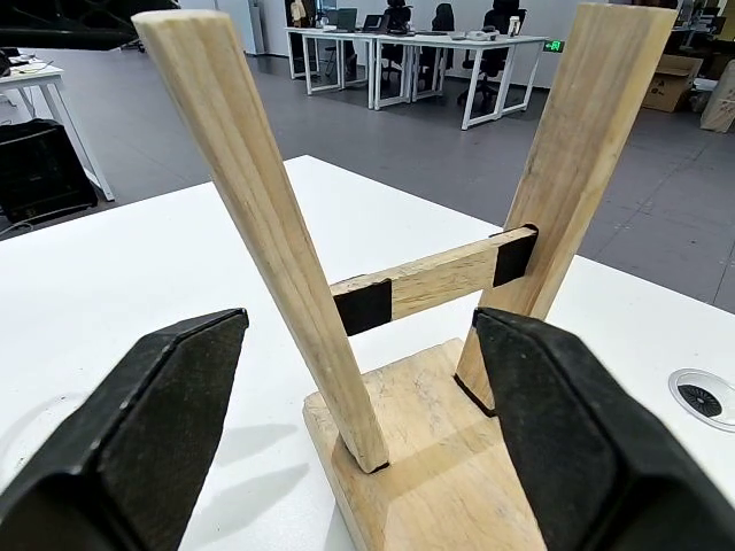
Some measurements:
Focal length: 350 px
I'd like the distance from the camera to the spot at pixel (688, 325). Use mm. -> about 337 millimetres
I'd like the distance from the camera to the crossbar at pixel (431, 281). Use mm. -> about 157 millimetres
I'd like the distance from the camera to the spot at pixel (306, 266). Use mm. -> about 110 millimetres
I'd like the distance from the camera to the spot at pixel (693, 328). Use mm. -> about 333 millimetres
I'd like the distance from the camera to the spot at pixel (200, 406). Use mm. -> about 75 millimetres
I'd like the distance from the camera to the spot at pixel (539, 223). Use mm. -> about 166 millimetres
